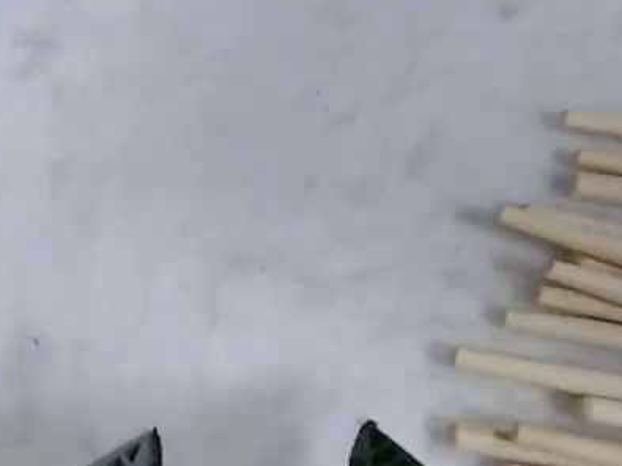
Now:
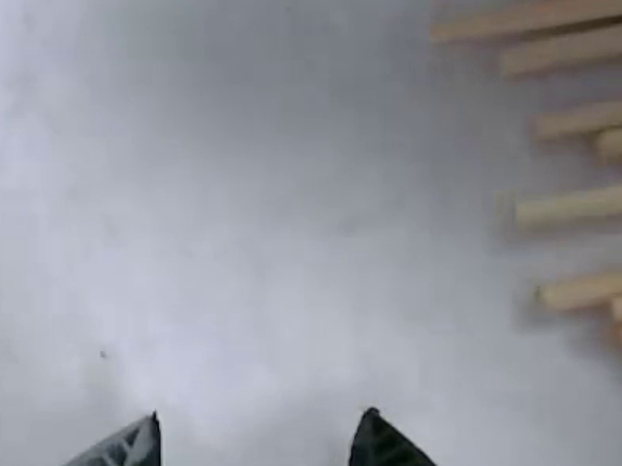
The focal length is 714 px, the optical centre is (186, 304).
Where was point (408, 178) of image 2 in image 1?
[381, 290]
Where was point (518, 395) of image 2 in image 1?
out of view
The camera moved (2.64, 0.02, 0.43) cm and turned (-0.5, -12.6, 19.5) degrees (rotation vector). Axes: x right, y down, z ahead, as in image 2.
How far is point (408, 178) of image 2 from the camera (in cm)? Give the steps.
In image 1: (381, 290)
Lens distortion: small
With the camera's turn undone = (381, 290) rotated by (0.5, 12.6, -19.5) degrees = (541, 184)
Disparity in x = 541 − 408 = 133 px
Pixels from centre = 541 − 186 = 355 px
Depth = (focal length × move right − pixels from centre × move ahead) / disparity = (714 × 2.64 − 355 × 0.43) / 133 = (1884.96 − 152.65) / 133 = 1732.31 / 133 = 13.0 cm
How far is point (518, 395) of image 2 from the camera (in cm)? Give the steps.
In image 1: out of view, so can't triangulate
Depth by eye ≈ 12.2 cm
